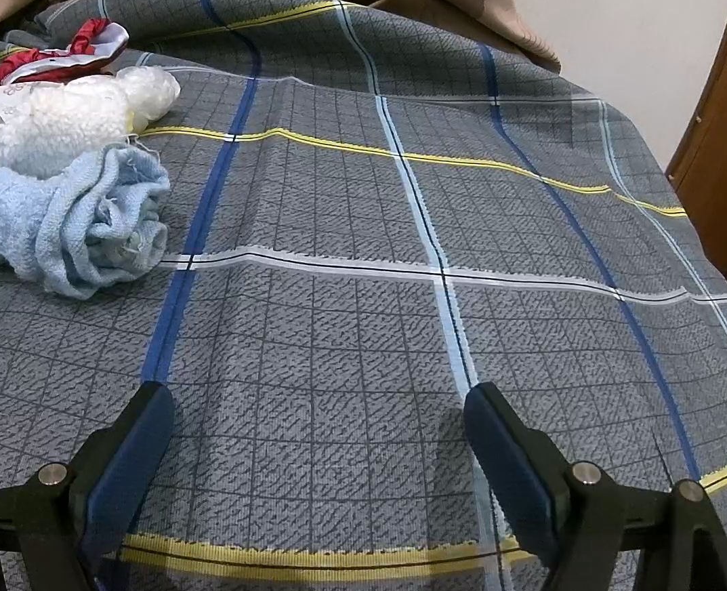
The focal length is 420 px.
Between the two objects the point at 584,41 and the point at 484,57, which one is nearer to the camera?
the point at 484,57

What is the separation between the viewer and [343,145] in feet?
0.80

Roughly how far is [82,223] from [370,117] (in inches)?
8.95

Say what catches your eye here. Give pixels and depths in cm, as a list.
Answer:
- table (525, 248): 20.2 cm

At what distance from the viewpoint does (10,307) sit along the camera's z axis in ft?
0.39

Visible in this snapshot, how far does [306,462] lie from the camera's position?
0.11m

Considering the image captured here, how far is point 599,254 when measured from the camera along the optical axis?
0.22m

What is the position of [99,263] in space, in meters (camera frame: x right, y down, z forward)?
(-0.089, -0.010, 0.121)

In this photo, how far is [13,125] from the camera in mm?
118

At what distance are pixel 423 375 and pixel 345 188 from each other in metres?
0.11

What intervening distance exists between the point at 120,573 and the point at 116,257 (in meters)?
0.10

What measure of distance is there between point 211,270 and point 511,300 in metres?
0.12

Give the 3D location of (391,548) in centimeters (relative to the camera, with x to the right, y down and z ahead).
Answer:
(0.9, 6.9, 9.8)

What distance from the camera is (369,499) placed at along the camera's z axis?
10.7 centimetres

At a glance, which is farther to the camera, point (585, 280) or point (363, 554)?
point (585, 280)

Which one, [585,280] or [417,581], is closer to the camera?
[417,581]

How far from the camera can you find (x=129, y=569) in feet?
0.25

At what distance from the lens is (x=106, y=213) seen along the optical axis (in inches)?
4.43
